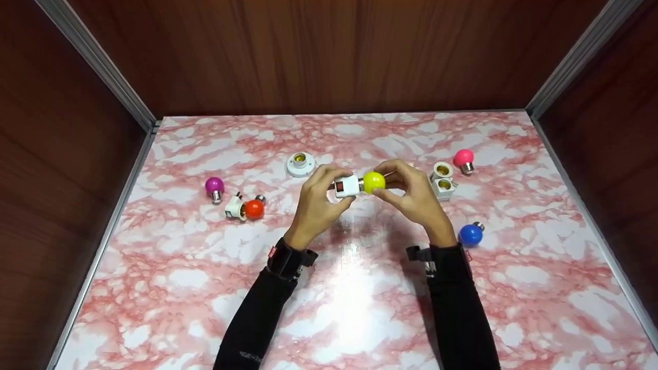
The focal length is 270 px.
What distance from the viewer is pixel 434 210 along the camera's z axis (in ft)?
1.519

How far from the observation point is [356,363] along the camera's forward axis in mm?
493

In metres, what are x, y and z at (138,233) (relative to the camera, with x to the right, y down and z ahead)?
(-0.446, 0.112, 0.627)

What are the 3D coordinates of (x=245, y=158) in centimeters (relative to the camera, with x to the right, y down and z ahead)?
(-23.0, -7.3, 74.2)

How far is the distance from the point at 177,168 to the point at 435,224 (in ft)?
2.157

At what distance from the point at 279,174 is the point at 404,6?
485 mm

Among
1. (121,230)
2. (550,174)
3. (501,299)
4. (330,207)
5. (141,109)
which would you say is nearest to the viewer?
(330,207)

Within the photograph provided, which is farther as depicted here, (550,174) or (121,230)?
(550,174)

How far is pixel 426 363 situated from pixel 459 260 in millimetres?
211

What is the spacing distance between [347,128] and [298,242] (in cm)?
43.5

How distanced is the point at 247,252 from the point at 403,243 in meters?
0.350

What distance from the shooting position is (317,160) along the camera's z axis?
0.734 m

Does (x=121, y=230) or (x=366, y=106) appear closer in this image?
(x=121, y=230)

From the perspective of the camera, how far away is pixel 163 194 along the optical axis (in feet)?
2.240

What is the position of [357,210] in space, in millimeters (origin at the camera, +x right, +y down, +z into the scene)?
(68, 62, 656)

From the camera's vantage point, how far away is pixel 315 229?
18.38 inches

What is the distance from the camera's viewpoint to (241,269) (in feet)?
1.919

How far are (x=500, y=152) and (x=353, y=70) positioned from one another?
458 millimetres

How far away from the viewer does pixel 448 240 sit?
458 mm

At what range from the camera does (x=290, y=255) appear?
1.448ft

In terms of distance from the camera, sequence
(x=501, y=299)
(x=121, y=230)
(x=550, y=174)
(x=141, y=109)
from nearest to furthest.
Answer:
(x=501, y=299) < (x=121, y=230) < (x=550, y=174) < (x=141, y=109)

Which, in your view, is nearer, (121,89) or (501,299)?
(501,299)

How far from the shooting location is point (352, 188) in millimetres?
506
